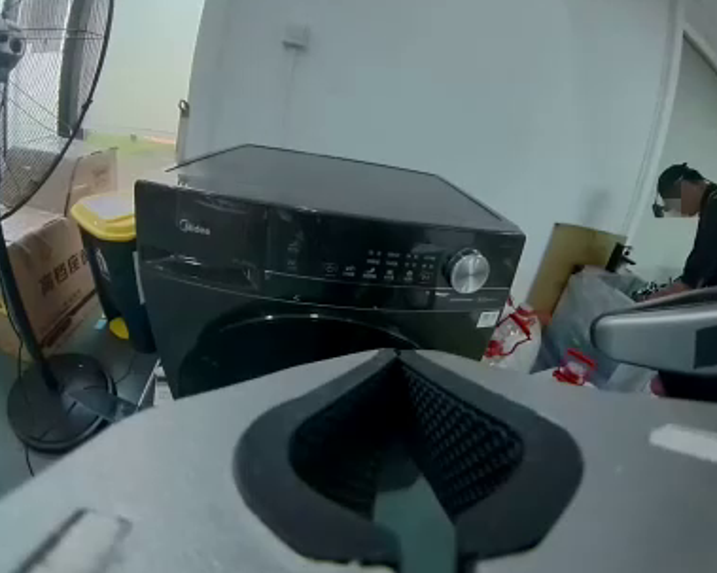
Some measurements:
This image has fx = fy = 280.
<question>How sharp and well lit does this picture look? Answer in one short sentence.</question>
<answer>The room is fairly evenly lit, but the picture is a bit soft, with washed-out colours and wide-angle distortion.</answer>
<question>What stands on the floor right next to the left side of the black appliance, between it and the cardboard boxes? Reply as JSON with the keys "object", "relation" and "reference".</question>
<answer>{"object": "dark bin with a yellow lid", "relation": "next to", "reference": "black washing machine"}</answer>
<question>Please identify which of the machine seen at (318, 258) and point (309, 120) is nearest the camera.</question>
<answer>machine seen at (318, 258)</answer>
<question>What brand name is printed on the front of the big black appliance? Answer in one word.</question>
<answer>Midea</answer>
